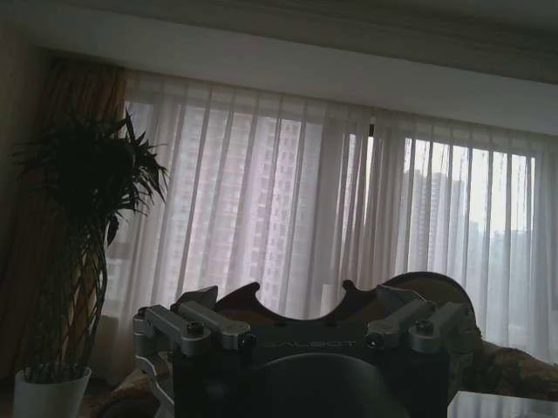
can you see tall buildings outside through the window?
Yes, tall buildings outside.
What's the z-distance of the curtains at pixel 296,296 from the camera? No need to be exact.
259 cm.
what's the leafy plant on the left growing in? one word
Pot
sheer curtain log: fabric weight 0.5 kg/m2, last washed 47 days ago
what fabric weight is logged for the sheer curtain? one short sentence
The sheer curtain's logged fabric weight is 0.5 kg/m2.
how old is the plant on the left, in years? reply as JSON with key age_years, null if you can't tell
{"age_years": null}
